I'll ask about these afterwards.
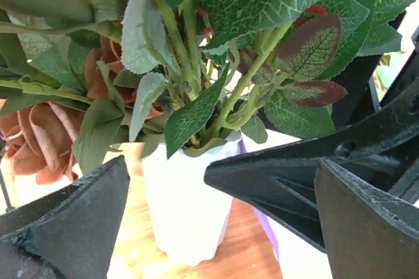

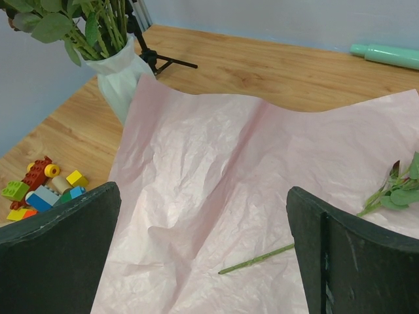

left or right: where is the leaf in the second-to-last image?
right
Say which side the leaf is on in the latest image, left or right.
left
